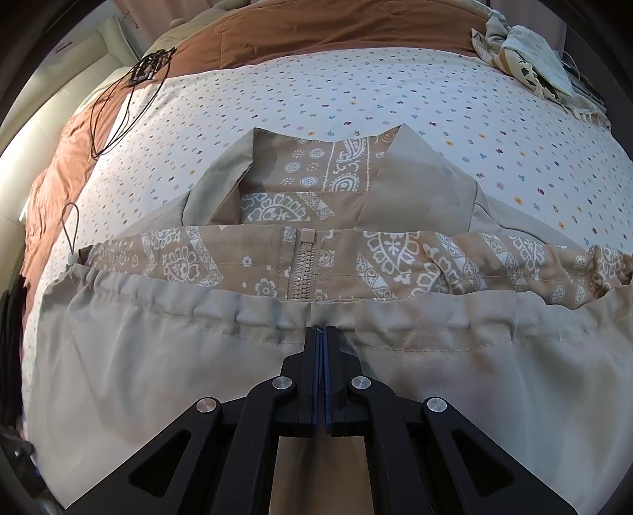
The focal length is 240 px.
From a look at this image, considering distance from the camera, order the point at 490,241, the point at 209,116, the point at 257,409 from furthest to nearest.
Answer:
the point at 209,116 → the point at 490,241 → the point at 257,409

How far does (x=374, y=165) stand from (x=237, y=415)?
0.150 m

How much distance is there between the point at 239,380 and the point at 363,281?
7.9cm

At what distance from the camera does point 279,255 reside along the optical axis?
12.6cm

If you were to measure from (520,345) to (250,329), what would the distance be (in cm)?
14.1

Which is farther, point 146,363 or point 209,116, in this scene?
point 209,116

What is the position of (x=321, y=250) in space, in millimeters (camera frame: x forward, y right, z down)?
(124, 1, -12)

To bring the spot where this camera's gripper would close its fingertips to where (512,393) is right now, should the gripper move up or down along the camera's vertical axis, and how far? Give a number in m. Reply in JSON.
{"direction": "down", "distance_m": 0.020}

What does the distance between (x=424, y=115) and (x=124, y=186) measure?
0.386 metres

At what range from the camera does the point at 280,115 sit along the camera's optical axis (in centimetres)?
21.9

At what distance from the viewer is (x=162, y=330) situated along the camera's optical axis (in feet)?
0.425

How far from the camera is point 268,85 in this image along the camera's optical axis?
274mm

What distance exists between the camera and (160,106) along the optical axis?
0.354 metres

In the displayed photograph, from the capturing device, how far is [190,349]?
12.0cm

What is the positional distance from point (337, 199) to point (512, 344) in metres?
0.127

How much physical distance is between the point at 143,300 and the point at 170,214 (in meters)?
0.067

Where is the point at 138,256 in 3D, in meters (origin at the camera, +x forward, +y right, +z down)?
(0.150, -0.140, -0.014)

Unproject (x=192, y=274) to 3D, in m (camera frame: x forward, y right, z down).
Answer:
(0.136, -0.078, 0.001)

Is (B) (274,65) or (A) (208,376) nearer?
(A) (208,376)

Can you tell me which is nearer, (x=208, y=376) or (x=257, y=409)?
(x=257, y=409)

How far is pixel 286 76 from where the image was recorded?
10.95 inches

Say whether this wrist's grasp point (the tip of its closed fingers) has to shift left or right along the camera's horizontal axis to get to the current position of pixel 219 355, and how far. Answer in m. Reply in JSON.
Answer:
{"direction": "left", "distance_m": 0.055}

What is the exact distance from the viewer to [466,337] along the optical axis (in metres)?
0.095

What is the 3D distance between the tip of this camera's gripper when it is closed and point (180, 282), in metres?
0.095

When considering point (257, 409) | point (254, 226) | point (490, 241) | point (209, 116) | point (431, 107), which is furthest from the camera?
point (209, 116)

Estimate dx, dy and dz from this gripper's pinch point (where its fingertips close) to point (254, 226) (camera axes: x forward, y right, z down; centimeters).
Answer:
(0.3, -3.8, -6.3)

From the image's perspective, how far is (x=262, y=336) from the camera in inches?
4.62
